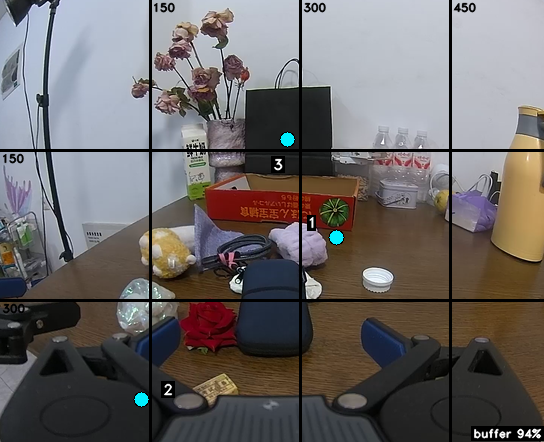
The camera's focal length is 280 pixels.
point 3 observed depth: 0.77 m.
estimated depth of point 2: 0.05 m.
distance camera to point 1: 0.51 m.
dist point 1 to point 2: 0.48 m.
